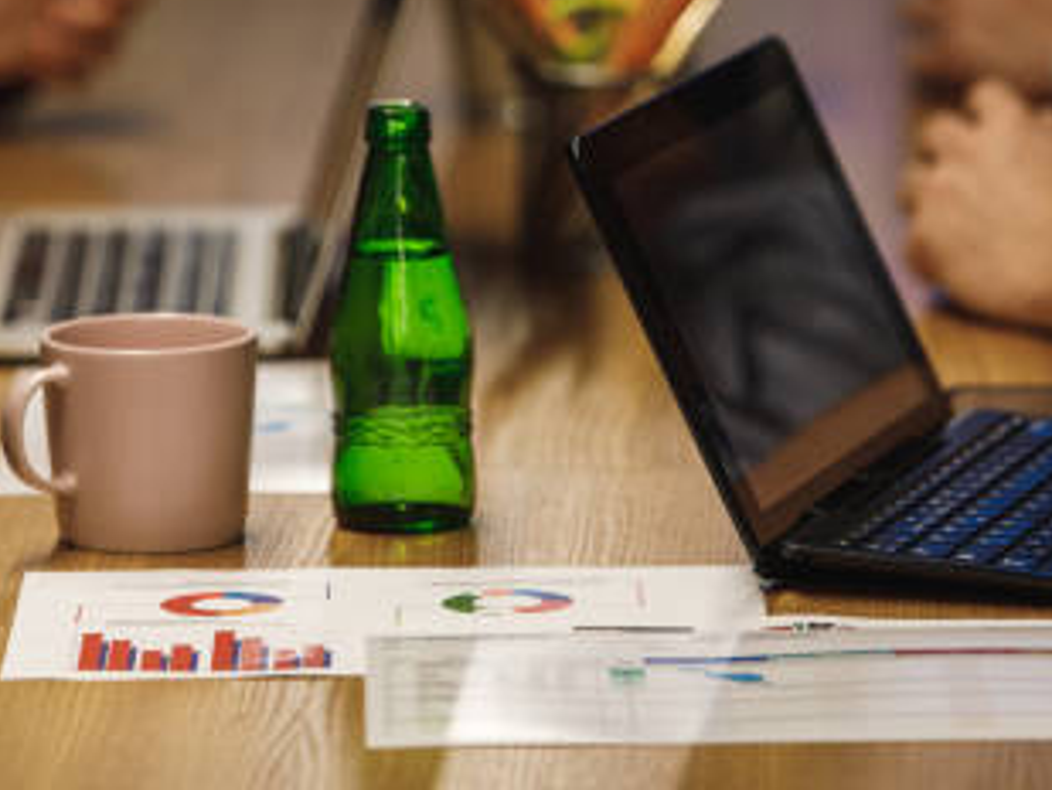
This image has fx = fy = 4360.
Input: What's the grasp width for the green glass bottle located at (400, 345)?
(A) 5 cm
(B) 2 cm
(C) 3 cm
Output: A
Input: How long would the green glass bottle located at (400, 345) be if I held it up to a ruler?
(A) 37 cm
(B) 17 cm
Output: B
